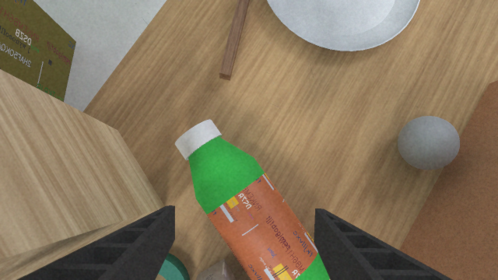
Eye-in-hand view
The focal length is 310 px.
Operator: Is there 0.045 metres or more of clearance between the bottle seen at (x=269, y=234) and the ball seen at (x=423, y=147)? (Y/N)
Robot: Y.
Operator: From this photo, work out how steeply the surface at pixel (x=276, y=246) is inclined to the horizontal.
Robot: 3°.
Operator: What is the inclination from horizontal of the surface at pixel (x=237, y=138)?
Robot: 0°.
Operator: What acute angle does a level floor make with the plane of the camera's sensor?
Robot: 10°.
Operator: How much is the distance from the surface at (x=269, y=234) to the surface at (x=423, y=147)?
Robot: 0.123 metres.
